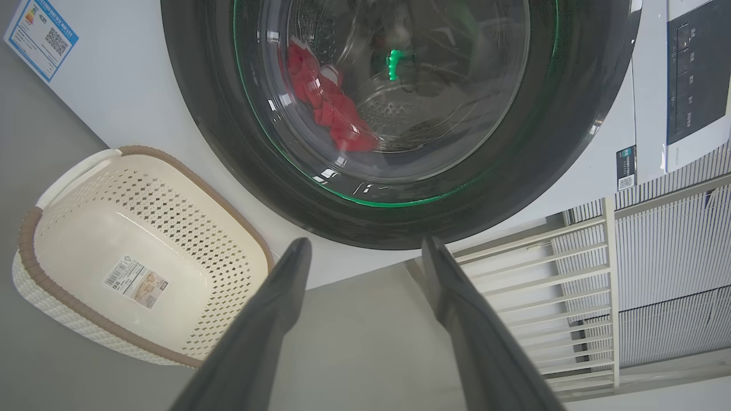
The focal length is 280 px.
From the camera's point of view, is the surface at 256,35 or the surface at 140,242 farther away? Tell me briefly. Answer: The surface at 140,242.
Where along the depth axis is the surface at 622,153, counting from the camera? Answer in centimeters. Tell me briefly. Answer: Somewhere near 32.9 centimetres.
Judging from the image, how far is the surface at 256,35 from the surface at 535,60? Answer in centimeters. Tell me briefly. Answer: Approximately 30.1 centimetres.
What's the range from the camera to the surface at 231,120? Answer in centimeters. Answer in a sentence. Answer: The surface at 231,120 sits about 32.1 centimetres away.
Does the camera see the surface at 535,60 at a greater distance than the surface at 621,262? Return a boolean. Answer: False
What depth would a depth sensor at the camera report for the surface at 541,258? Answer in centimeters. Answer in a sentence. Answer: I'd estimate 131.2 centimetres.
Report the point-to-point distance between the surface at 231,120 and the surface at 541,258. Answer in centimeters. Tell me briefly. Answer: 145.8 centimetres
